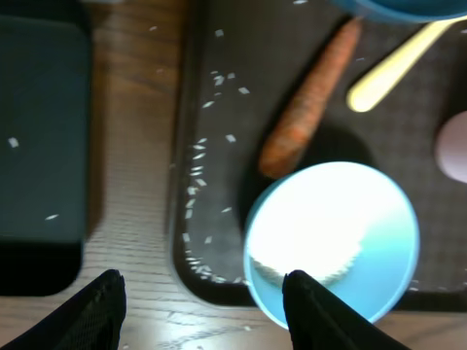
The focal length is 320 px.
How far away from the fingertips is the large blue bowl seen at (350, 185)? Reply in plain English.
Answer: Approximately 170 millimeters.
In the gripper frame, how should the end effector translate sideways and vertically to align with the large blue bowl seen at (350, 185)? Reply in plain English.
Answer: Move the gripper 106 millimeters to the right and 33 millimeters down.
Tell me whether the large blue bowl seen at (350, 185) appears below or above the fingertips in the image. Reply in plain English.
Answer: In the image, the large blue bowl seen at (350, 185) is above the fingertips.
